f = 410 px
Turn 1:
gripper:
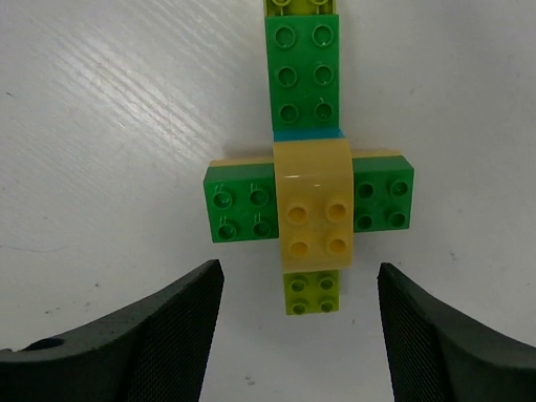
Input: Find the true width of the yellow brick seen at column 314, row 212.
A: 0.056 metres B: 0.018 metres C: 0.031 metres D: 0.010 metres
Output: C
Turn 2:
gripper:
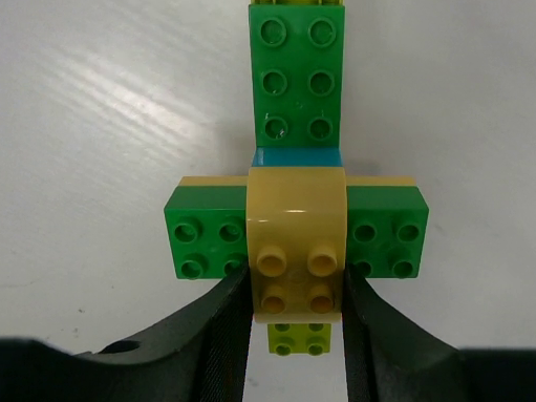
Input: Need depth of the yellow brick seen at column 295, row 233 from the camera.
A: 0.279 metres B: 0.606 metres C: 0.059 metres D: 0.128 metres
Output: D
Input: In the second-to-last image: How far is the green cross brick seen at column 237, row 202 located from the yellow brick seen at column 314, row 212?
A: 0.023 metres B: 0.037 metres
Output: B
